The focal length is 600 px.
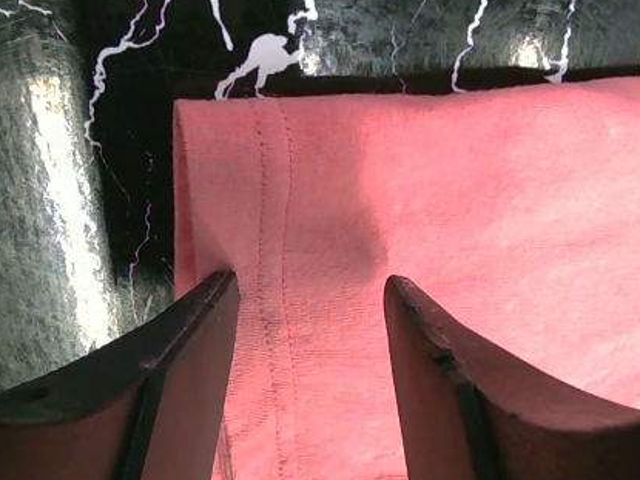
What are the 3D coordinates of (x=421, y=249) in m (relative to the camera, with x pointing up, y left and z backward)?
(-0.002, -0.027, -0.159)

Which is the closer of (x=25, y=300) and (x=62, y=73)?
(x=62, y=73)

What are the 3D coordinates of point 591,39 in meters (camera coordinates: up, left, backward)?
(0.050, -0.068, -0.148)

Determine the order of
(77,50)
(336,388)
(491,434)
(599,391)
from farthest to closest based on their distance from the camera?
(599,391)
(336,388)
(77,50)
(491,434)

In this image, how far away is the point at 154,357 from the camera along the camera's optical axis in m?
0.09

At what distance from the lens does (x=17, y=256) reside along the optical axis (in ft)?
0.46

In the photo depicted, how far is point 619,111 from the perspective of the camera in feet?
0.50

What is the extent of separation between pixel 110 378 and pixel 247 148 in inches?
2.70

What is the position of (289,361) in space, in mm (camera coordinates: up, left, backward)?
(-33, 8, -166)

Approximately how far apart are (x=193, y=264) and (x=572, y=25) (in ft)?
0.36

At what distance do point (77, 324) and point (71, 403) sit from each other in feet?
0.29

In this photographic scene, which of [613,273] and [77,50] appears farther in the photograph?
[613,273]

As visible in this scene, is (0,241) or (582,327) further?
(582,327)

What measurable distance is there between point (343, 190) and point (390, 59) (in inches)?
1.29

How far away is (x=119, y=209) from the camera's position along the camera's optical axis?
140 mm

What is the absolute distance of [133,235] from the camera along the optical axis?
0.472 ft

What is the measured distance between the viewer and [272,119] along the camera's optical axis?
0.441 feet

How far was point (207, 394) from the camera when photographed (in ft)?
0.40

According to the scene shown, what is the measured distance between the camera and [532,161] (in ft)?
0.50

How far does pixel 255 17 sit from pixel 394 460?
0.455 feet

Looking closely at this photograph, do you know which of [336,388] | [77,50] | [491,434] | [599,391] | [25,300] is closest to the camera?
[491,434]

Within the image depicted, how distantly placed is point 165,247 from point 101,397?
7.8 cm

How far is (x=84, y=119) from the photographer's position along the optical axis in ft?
0.42
